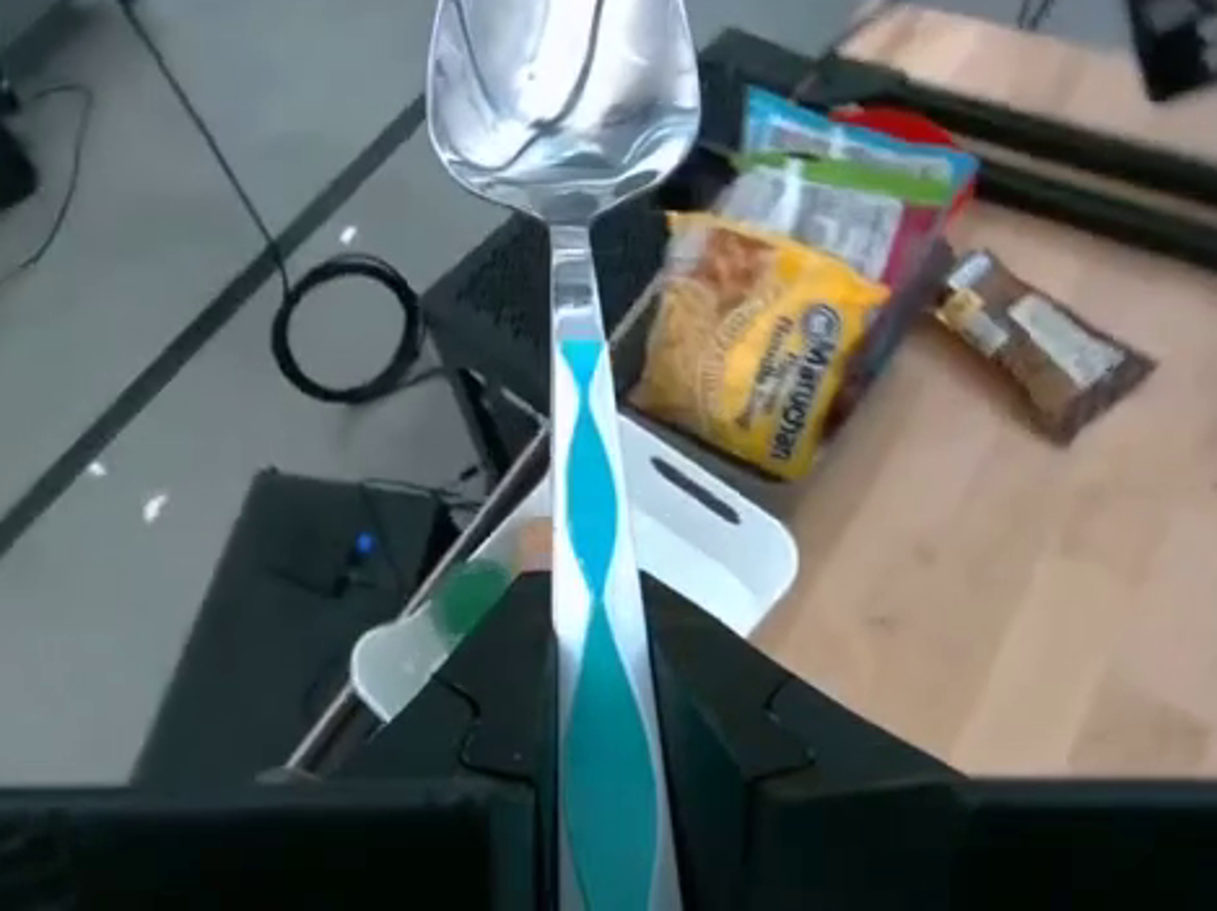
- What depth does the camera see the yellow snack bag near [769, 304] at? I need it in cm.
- approx. 44.4 cm
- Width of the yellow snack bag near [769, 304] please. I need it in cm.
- approx. 10.5 cm
